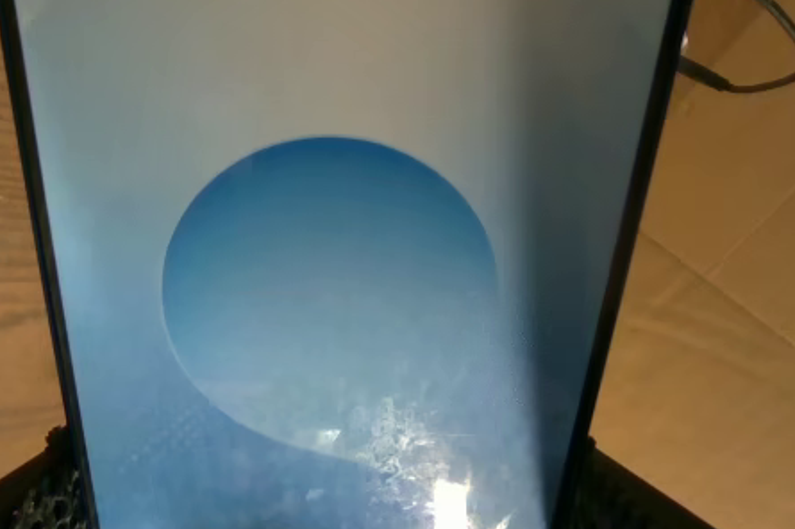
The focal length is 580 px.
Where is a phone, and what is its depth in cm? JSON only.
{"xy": [342, 127], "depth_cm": 7.1}
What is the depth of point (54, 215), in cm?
7.5
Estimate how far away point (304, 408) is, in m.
0.086
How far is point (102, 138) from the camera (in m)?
0.072
